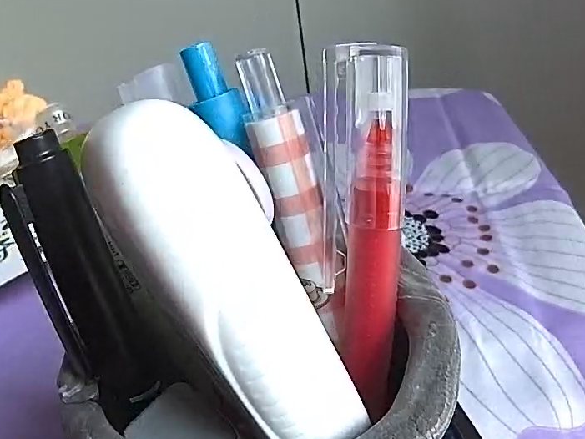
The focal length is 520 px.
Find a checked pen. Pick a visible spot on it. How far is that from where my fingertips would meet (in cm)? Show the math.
Where the fingertips would meet: pixel (278, 413), depth ≈ 12.9 cm
Checked pen: pixel (291, 194), depth ≈ 8.8 cm
Ahead = object depth - fingertip depth = 8.8 - 12.9 = -4.1 cm
Right of the fingertips ≈ 0.2 cm
Down from the fingertips ≈ -5.0 cm
Straight-line distance = √(ahead² + right² + down²) = √((-4.1)² + 0.2² + (-5.0)²) = 6.5 cm
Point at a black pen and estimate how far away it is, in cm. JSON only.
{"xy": [79, 269], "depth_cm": 7.8}
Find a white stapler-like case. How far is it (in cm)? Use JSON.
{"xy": [214, 276], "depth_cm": 5.9}
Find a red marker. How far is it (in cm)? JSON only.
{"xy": [373, 234], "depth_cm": 8.6}
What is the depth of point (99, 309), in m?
0.08
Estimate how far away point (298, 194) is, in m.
0.09
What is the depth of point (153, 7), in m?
0.57
